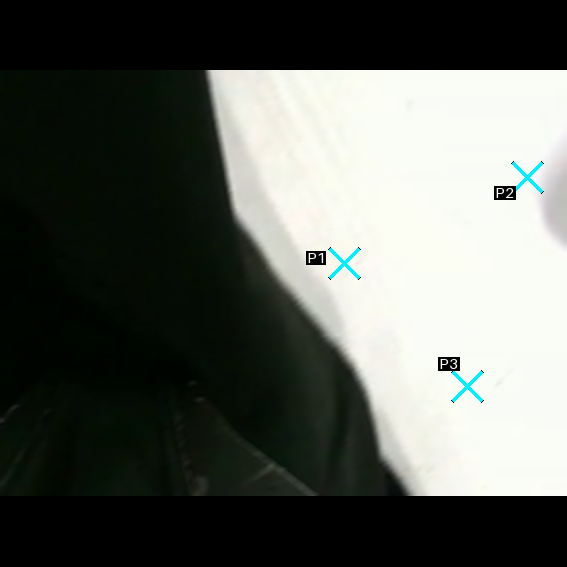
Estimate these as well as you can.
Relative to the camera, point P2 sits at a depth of 23.4 cm.
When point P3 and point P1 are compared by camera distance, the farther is point P3.
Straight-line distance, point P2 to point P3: 6.4 cm.
